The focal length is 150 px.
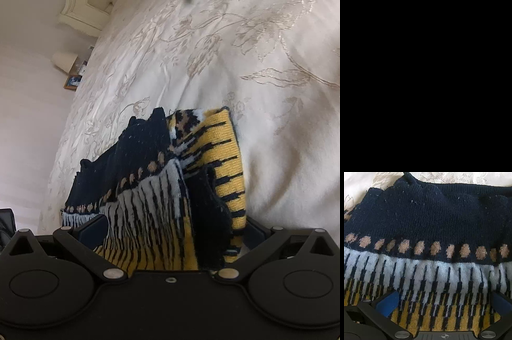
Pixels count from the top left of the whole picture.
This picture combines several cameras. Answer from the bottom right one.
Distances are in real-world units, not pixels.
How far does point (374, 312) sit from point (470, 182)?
6.70 inches

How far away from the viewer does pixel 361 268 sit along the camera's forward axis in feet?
0.406

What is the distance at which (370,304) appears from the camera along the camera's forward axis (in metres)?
0.092

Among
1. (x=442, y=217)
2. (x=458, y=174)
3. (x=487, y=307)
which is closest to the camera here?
(x=487, y=307)

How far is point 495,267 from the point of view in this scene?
0.369ft

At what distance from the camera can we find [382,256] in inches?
4.91

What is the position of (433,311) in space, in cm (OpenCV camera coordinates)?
(0.4, 4.6, 11.6)

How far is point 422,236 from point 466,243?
40 millimetres

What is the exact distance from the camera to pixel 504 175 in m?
0.161

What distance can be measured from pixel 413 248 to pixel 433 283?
3.4 cm

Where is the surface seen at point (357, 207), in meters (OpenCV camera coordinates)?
(-0.081, -0.054, 0.144)

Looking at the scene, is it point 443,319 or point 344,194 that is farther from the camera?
point 344,194

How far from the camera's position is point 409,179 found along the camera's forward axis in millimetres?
148

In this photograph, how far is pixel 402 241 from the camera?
0.128m

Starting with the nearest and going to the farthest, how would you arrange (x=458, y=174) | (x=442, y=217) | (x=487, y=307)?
(x=487, y=307) < (x=442, y=217) < (x=458, y=174)

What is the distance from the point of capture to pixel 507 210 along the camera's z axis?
0.428 feet

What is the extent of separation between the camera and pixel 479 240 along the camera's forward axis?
12.2 centimetres

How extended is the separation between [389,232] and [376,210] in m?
0.033

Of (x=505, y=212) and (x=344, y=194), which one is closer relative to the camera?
(x=505, y=212)

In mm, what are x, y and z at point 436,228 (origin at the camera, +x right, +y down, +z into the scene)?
(8, -25, 129)

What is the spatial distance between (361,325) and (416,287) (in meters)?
0.061
